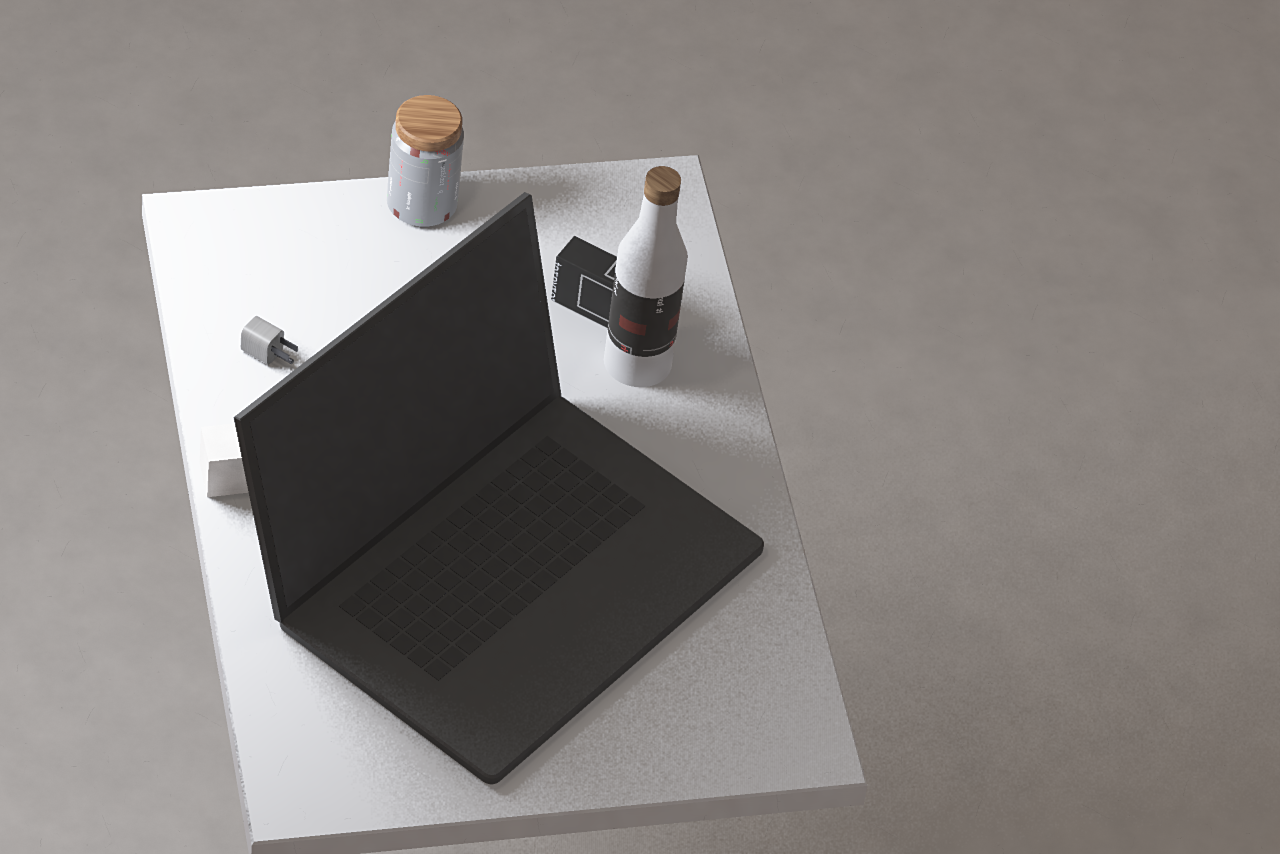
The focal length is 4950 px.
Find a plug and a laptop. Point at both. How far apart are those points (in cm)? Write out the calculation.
Plug: at (265, 341), depth ≈ 426.5 cm
Laptop: at (471, 512), depth ≈ 418.2 cm
Gap in the image plane ≈ 23.2 cm
Depth gap = 426.5 − 418.2 = 8.3 cm
Straight-line distance = √(gap in the image plane² + depth gap²) = √(23.2² + 8.3²) = 24.6 cm
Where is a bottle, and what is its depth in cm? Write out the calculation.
Location: (648, 287)
Opposite edges: (615, 271), (683, 281)
Size in pixels = √((683 − 615)² + (281 − 271)²) = 69 px
Physical size ≈ 5.9 cm
Depth = focal length × physical size / size in pixels = 4950 × 5.9 / 69 = 423.3 cm
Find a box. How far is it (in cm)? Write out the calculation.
Location: (584, 280)
Opposite edges: (579, 313), (588, 243)
Size in pixels = √((588 − 579)² + (313 − 243)²) = 71 px
Physical size ≈ 6.5 cm
Depth = focal length × physical size / size in pixels = 4950 × 6.5 / 71 = 453.2 cm
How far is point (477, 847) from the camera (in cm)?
510.3
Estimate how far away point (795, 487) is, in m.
5.464
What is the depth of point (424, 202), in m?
4.379
